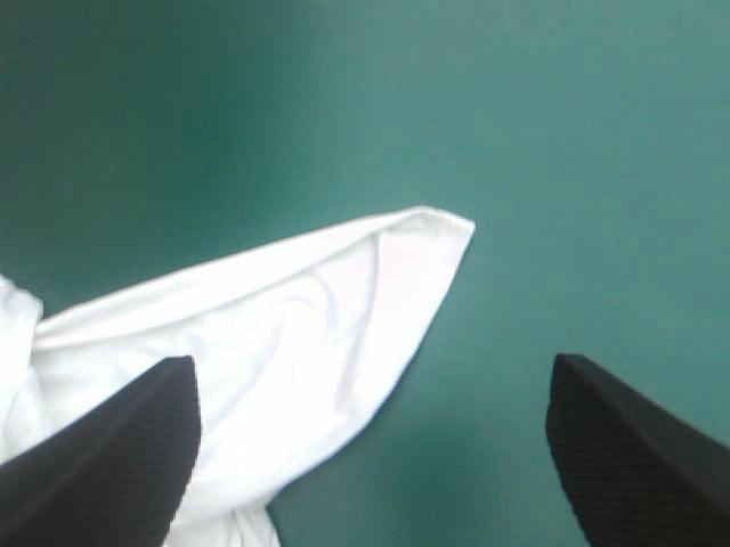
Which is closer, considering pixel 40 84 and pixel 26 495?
pixel 26 495

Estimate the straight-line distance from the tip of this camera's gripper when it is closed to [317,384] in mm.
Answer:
215

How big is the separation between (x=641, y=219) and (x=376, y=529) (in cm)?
24.4

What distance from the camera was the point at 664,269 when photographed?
34.4 cm

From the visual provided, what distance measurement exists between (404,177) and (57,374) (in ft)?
0.83

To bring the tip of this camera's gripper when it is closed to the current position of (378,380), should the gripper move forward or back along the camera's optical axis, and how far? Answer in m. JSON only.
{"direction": "forward", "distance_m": 0.212}

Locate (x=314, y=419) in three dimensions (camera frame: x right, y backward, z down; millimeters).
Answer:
(-28, -320, 98)

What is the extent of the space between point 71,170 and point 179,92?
94 millimetres

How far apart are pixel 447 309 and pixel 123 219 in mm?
226

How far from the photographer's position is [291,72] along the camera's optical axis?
16.26 inches

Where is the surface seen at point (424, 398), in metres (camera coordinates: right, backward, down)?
(0.036, -0.333, 0.089)

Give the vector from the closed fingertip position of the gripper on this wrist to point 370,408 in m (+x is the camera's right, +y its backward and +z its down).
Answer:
(0.002, -0.208, 0.063)

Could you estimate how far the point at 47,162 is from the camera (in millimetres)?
404

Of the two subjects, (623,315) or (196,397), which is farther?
(623,315)

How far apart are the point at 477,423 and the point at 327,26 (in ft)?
0.98

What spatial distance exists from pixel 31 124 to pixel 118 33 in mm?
95

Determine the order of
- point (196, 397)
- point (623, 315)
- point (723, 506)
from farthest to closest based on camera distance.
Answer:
1. point (623, 315)
2. point (196, 397)
3. point (723, 506)

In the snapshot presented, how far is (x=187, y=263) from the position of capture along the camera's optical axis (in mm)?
371

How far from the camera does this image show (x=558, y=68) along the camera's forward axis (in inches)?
15.52

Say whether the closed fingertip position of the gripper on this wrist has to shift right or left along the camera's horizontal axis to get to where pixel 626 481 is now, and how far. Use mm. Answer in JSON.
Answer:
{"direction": "right", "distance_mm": 40}

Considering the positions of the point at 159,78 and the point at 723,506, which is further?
the point at 159,78

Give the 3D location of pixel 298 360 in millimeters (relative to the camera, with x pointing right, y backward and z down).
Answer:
(-40, -339, 68)

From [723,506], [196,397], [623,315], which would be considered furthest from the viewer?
[623,315]

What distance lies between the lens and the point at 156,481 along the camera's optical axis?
101 millimetres

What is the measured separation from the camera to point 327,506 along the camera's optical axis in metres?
0.32

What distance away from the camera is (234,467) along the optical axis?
12.72 inches

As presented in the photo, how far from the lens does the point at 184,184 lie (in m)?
0.39
